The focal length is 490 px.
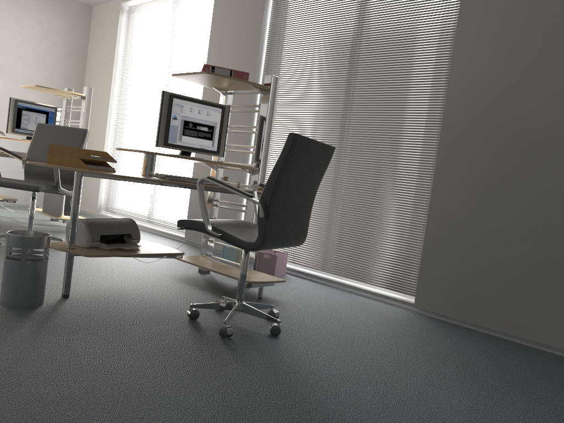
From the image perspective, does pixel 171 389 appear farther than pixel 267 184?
No

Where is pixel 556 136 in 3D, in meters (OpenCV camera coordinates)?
(1.71, -0.47, 3.05)

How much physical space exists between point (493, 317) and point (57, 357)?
2.64 meters

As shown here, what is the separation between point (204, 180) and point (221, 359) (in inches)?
35.2

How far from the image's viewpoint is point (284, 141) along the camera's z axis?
4640 millimetres

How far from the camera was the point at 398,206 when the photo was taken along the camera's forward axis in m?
3.82

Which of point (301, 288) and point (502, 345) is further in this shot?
point (301, 288)

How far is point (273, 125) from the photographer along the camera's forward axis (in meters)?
4.74

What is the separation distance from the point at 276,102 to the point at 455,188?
6.60ft

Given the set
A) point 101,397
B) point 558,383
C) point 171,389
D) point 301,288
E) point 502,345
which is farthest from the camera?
point 301,288

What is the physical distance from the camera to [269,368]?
2.12 meters

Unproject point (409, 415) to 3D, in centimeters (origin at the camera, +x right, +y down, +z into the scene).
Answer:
(48, 77, 184)

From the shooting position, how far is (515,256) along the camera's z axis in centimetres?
317

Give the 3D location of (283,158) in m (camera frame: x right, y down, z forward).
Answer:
(0.01, -0.25, 2.32)

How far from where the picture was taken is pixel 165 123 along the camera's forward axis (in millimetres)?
3292

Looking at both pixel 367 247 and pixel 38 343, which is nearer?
pixel 38 343

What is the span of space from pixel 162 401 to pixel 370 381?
35.8 inches

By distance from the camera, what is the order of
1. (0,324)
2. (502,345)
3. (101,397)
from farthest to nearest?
(502,345)
(0,324)
(101,397)

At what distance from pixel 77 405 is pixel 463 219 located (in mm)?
2717

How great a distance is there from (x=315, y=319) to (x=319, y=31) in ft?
8.87

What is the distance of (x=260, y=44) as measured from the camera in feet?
15.9

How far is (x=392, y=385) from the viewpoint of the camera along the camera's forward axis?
211cm

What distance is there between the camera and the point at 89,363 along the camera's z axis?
1.92 meters
